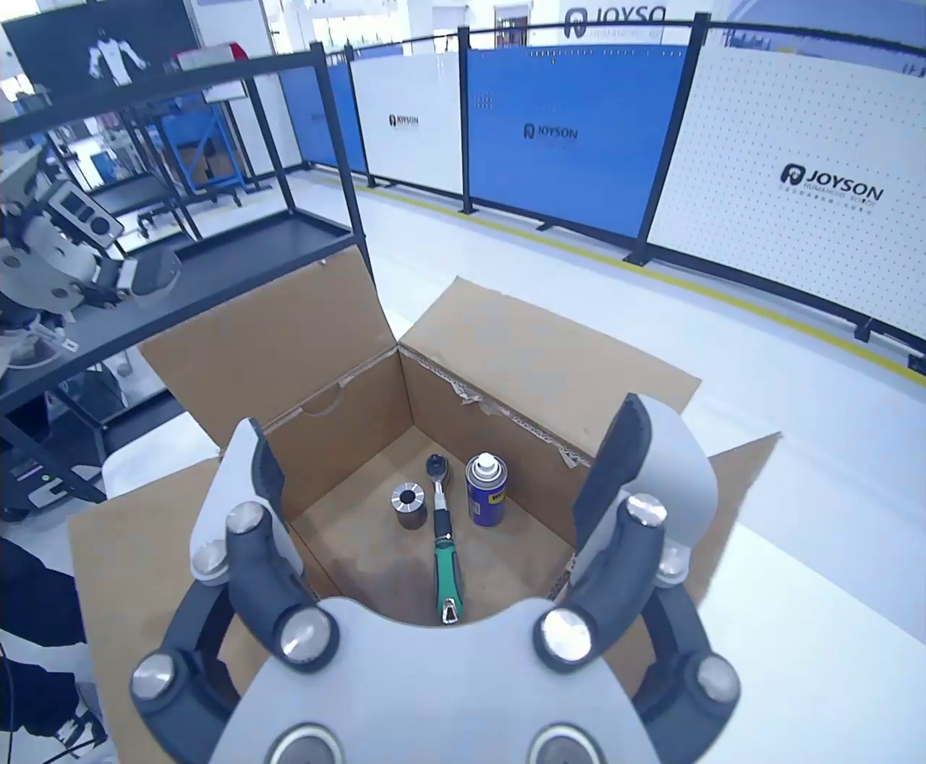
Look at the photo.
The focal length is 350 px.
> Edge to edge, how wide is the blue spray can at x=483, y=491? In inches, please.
About 1.6 inches, judging by the image.
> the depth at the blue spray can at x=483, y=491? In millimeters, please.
The depth is 352 millimeters.
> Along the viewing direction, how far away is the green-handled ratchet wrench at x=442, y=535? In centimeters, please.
39.4 centimeters, roughly.
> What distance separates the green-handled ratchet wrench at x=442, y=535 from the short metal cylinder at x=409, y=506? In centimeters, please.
It's about 5.0 centimeters.
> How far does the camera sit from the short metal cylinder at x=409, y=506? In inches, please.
About 15.4 inches.
